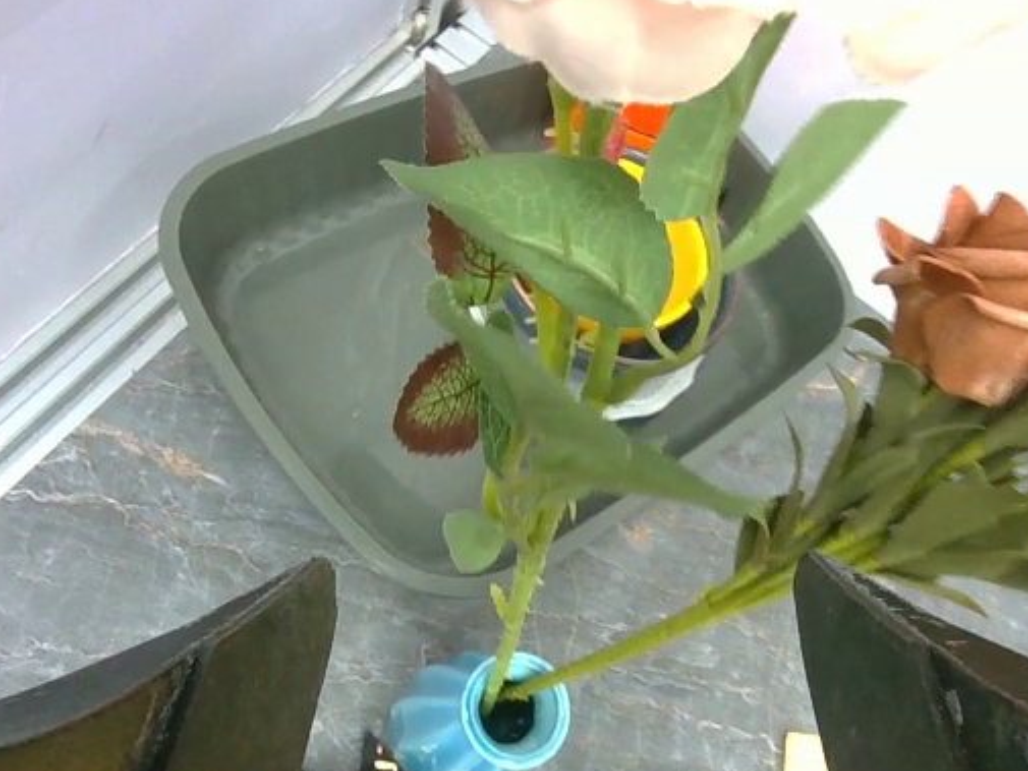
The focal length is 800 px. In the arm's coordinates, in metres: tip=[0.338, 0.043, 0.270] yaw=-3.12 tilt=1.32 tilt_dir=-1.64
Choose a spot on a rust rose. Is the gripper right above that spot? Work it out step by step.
Rust rose: at (1006, 298)
Where the gripper would land: (403, 717)
Offset right in the picture: about 0.073 m
Offset up in the picture: about 0.049 m
Picture right, in the arm's axes = (cos(yaw), sin(yaw)) = (cos(-3.12), sin(-3.12)) = (-1.000, -0.022)
Picture up, in the arm's axes = (-sin(yaw), cos(yaw)) = (0.022, -1.000)
Move = offset right * picture right + offset up * picture up = 0.073 * (-1.000, -0.022) + 0.049 * (0.022, -1.000) = (-0.072, -0.051) m
Target = tip + move = (0.338, 0.043) + (-0.072, -0.051) = (0.266, -0.008) m
Distance to move = sqrt((-0.072)^2 + (-0.051)^2) = 0.088 m
Lined up (within 0.02 m)? 0.088 >= 0.02, so no
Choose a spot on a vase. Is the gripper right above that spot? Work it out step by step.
Vase: at (450, 749)
Where the gripper would land: (403, 717)
Offset right in the picture: about 0.014 m
Offset up in the picture: about -0.014 m
Picture right, in the arm's axes = (cos(yaw), sin(yaw)) = (cos(-3.12), sin(-3.12)) = (-1.000, -0.022)
Picture up, in the arm's axes = (-sin(yaw), cos(yaw)) = (0.022, -1.000)
Move = offset right * picture right + offset up * picture up = 0.014 * (-1.000, -0.022) + (-0.014) * (0.022, -1.000) = (-0.014, 0.014) m
Target = tip + move = (0.338, 0.043) + (-0.014, 0.014) = (0.324, 0.057) m
Distance to move = sqrt((-0.014)^2 + 0.014^2) = 0.01980 m
Lined up (within 0.02 m)? 0.01980 < 0.02, so yes
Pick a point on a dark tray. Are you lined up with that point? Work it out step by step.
Dark tray: at (292, 247)
Where the gripper would land: (403, 717)
Offset right in the picture: about -0.078 m
Offset up in the picture: about 0.255 m
Picture right, in the arm's axes = (cos(yaw), sin(yaw)) = (cos(-3.12), sin(-3.12)) = (-1.000, -0.022)
Picture up, in the arm's axes = (-sin(yaw), cos(yaw)) = (0.022, -1.000)
Move = offset right * picture right + offset up * picture up = -0.078 * (-1.000, -0.022) + 0.255 * (0.022, -1.000) = (0.084, -0.253) m
Target = tip + move = (0.338, 0.043) + (0.084, -0.253) = (0.422, -0.210) m
Distance to move = sqrt(0.084^2 + (-0.253)^2) = 0.267 m
Lined up (within 0.02 m)? 0.267 >= 0.02, so no
